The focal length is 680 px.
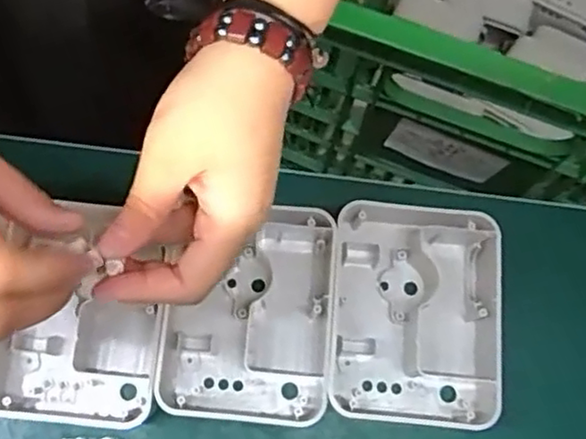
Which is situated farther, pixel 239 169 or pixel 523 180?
pixel 523 180

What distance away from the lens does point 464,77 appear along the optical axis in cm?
42.9

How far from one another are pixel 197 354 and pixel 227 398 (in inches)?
1.26

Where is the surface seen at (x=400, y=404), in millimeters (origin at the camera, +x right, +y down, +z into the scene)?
(65, 113, 423)

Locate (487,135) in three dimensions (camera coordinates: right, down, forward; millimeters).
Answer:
(136, -59, 489)

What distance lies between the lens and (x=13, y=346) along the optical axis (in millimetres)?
402

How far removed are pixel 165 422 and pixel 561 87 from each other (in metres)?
0.307

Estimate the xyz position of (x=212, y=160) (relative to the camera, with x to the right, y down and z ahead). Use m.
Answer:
(-0.031, -0.023, 0.259)

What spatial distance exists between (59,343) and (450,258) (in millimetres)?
254

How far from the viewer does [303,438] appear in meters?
0.418

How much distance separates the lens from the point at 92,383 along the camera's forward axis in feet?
1.357

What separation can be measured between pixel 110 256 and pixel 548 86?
27.7 cm

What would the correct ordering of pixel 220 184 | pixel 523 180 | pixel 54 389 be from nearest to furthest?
pixel 220 184, pixel 54 389, pixel 523 180

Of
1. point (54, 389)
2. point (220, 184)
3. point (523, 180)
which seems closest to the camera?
point (220, 184)

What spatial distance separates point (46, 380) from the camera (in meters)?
0.412

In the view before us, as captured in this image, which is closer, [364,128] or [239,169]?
[239,169]

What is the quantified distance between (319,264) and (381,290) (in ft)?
0.141

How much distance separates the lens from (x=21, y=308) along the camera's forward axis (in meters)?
0.237

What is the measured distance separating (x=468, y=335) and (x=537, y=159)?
0.144 m

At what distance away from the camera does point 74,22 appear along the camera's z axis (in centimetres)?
37.0

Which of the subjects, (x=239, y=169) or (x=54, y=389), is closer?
(x=239, y=169)

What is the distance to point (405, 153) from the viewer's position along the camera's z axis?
1.876 feet

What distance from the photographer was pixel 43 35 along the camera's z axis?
367 millimetres
